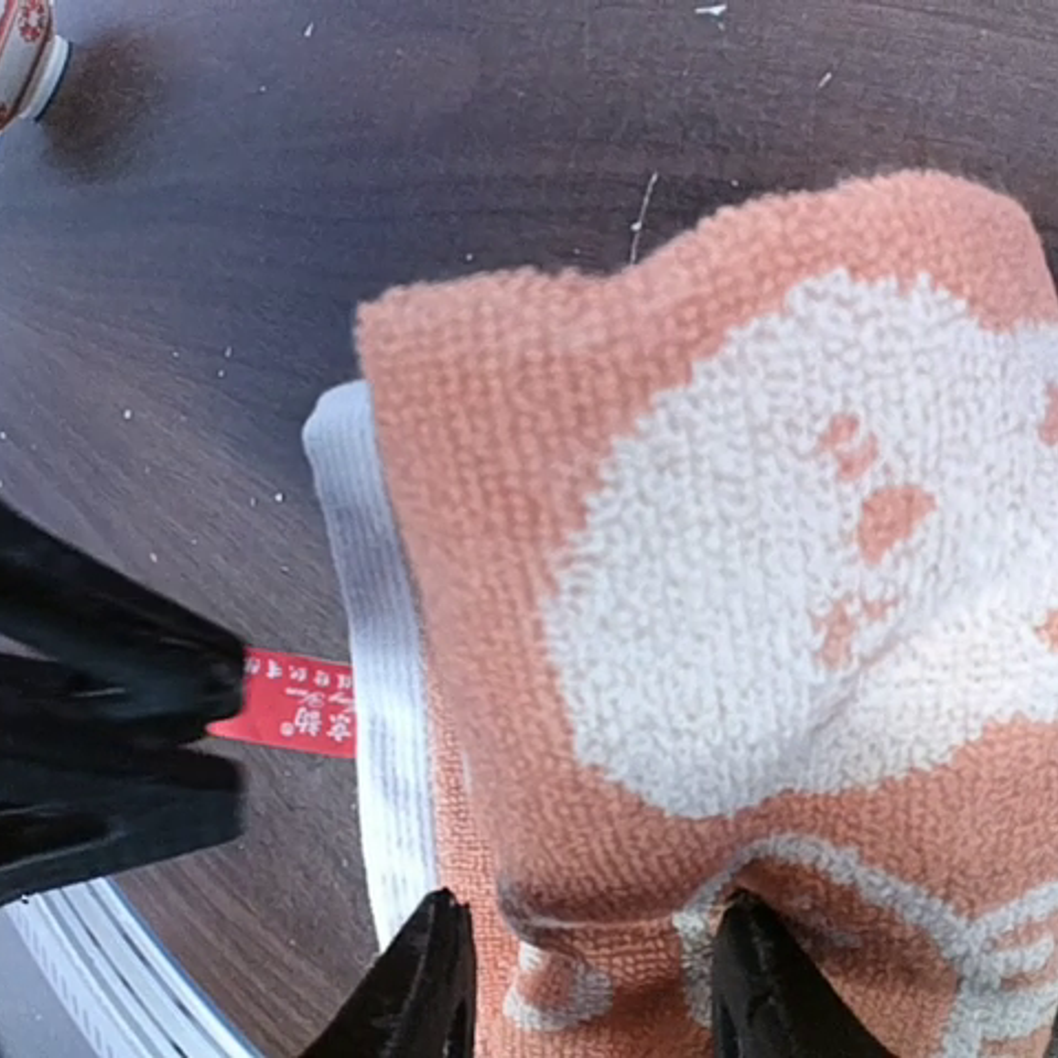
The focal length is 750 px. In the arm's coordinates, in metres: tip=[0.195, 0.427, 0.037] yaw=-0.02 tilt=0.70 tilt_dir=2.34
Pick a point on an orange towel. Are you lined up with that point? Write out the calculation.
Orange towel: at (748, 501)
Going straight down, the gripper lands at: (591, 924)
Error right in the image ≈ 0.032 m
Error up in the image ≈ 0.054 m
Image right, in the arm's axes = (cos(yaw), sin(yaw)) = (cos(-0.02), sin(-0.02)) = (1.000, -0.020)
Image up, in the arm's axes = (-sin(yaw), cos(yaw)) = (0.020, 1.000)
Move = error right * image right + error up * image up = 0.032 * (1.000, -0.020) + 0.054 * (0.020, 1.000) = (0.033, 0.053) m
New position = tip + move = (0.195, 0.427) + (0.033, 0.053) = (0.228, 0.480) m
Distance to move = sqrt(0.033^2 + 0.053^2) = 0.062 m
Lined up (within 0.02 m)? 0.062 >= 0.02, so no
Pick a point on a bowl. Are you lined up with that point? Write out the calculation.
Bowl: at (7, 56)
Going straight down, the gripper lands at: (591, 924)
Error right in the image ≈ -0.297 m
Error up in the image ≈ 0.293 m
Image right, in the arm's axes = (cos(yaw), sin(yaw)) = (cos(-0.02), sin(-0.02)) = (1.000, -0.020)
Image up, in the arm's axes = (-sin(yaw), cos(yaw)) = (0.020, 1.000)
Move = error right * image right + error up * image up = -0.297 * (1.000, -0.020) + 0.293 * (0.020, 1.000) = (-0.291, 0.299) m
New position = tip + move = (0.195, 0.427) + (-0.291, 0.299) = (-0.096, 0.726) m
Distance to move = sqrt((-0.291)^2 + 0.299^2) = 0.417 m
Lined up (within 0.02 m)? 0.417 >= 0.02, so no
